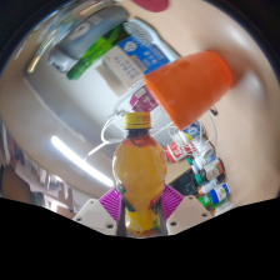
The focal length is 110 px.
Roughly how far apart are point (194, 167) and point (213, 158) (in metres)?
0.108

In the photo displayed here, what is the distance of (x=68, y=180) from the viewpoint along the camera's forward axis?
28.6 centimetres

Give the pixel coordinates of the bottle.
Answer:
(135, 175)

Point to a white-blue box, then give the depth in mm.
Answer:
[135,60], 214 mm

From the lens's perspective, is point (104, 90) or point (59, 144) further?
point (104, 90)

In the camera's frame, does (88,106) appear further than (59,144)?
Yes

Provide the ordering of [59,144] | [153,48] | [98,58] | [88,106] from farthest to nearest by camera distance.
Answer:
1. [88,106]
2. [59,144]
3. [98,58]
4. [153,48]

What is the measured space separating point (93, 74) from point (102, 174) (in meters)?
0.476

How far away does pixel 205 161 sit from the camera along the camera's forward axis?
0.354 metres

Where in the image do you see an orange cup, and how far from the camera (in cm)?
[188,85], 8.1 cm

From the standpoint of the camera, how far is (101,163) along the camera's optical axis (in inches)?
19.84

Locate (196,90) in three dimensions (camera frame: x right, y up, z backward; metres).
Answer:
(0.051, 0.044, -0.082)

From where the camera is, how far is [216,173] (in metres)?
0.288

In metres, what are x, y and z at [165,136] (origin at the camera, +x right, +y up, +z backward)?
(0.151, 0.015, -0.653)

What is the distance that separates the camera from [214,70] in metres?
0.073

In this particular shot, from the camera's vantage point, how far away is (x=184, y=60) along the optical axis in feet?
0.265

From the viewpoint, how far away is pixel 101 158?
0.526 meters

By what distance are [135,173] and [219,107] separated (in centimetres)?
18.8

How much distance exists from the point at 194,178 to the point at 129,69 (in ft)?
1.688

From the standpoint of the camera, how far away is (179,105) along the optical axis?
8.7cm

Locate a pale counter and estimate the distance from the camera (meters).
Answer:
[50, 113], 0.350 meters
